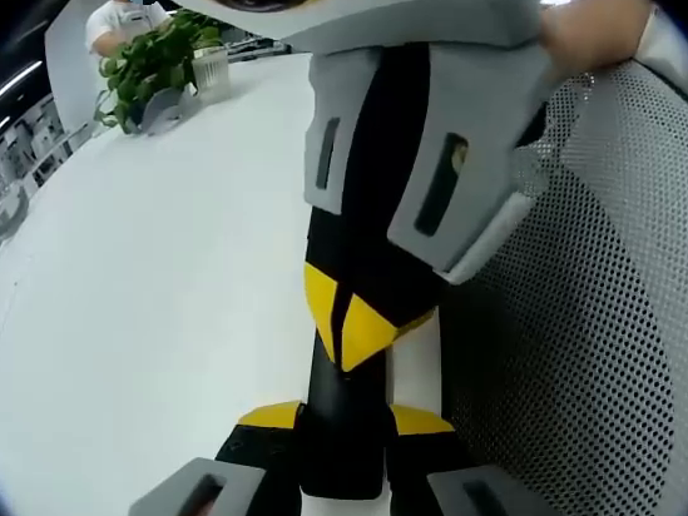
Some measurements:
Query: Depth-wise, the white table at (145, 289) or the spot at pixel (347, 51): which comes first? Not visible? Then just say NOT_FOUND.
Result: spot at pixel (347, 51)
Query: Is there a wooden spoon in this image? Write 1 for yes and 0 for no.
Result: 0
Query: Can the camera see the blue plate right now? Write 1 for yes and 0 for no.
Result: 0
